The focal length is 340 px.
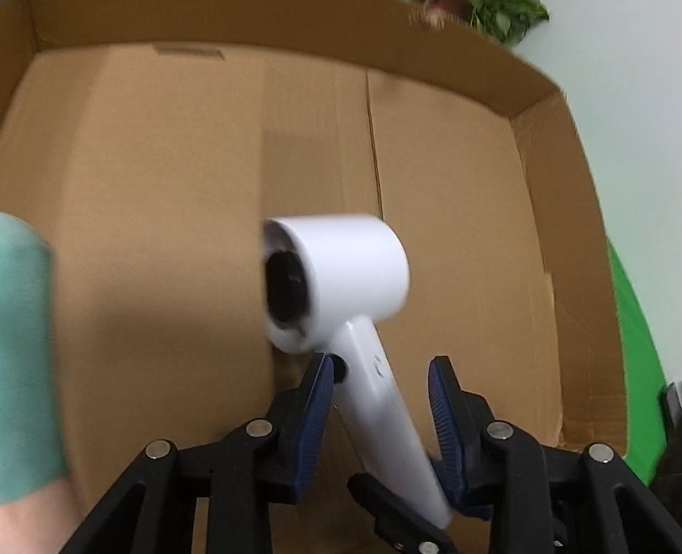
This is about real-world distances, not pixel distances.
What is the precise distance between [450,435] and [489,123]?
0.293 metres

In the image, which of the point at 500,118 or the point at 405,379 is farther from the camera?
the point at 500,118

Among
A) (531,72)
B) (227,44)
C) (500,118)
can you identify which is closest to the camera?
(227,44)

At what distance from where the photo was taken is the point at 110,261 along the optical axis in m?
0.093

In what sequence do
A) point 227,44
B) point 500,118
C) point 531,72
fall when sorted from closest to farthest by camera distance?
1. point 227,44
2. point 531,72
3. point 500,118

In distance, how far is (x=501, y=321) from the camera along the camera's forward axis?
0.787ft

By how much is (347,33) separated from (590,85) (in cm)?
67.4

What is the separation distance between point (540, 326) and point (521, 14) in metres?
0.835

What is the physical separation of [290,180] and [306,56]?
105 mm

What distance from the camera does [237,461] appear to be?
0.067 m

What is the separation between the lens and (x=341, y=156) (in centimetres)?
20.8

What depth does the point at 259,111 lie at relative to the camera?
0.126 metres

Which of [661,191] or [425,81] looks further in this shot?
[661,191]

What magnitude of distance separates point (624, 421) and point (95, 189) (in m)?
0.365

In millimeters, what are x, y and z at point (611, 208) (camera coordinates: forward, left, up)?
(517, -538, 137)

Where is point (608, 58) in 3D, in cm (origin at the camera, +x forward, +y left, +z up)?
(44.8, -55.9, 47.6)

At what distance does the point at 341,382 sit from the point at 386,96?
0.208 metres

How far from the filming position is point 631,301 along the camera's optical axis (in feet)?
1.473

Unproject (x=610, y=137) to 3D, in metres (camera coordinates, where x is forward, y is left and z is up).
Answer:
(0.495, -0.544, 0.290)

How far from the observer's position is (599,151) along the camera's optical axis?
526mm

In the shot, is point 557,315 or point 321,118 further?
point 557,315

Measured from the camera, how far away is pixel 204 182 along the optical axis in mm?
112

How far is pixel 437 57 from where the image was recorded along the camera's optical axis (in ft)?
0.720
